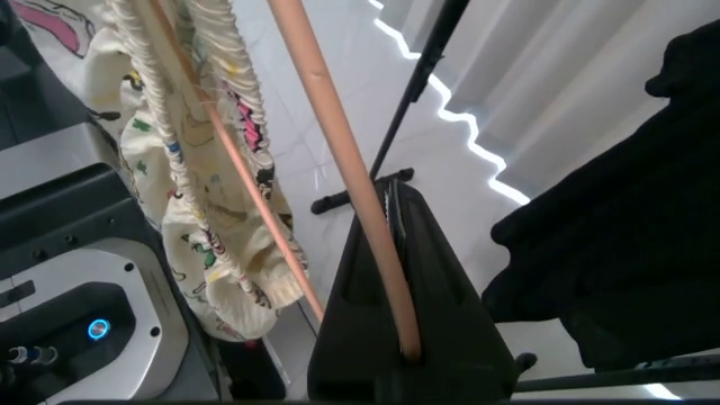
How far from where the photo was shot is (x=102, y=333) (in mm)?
297

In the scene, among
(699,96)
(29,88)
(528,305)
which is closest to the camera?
(29,88)

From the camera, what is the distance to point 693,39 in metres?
0.550

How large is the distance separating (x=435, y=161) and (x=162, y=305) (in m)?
1.229

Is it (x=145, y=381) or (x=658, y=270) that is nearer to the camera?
(x=145, y=381)

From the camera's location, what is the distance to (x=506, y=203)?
137.6 centimetres

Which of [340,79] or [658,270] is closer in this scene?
[658,270]

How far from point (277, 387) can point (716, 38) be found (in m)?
0.933

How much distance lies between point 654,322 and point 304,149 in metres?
1.095

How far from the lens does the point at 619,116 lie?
42.25 inches

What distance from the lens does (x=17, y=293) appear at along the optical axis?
0.954ft

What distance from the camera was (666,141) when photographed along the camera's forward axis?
51.9cm

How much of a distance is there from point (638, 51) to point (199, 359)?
122.7 cm

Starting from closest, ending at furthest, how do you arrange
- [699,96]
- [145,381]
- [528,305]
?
1. [145,381]
2. [699,96]
3. [528,305]

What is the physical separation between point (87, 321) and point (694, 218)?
0.645 metres

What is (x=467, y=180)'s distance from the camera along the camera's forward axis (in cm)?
139.6

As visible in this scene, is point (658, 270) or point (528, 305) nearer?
point (658, 270)

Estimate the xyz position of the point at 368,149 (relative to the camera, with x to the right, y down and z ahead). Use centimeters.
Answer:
(4.1, -19.9, 137.1)

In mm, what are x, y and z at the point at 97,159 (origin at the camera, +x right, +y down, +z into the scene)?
(-240, -39, 332)

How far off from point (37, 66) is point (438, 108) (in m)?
1.361

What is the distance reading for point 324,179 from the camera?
1.272 meters

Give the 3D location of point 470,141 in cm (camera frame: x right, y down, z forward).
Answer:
(46.2, -24.7, 147.9)

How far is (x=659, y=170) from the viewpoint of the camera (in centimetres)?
50.8
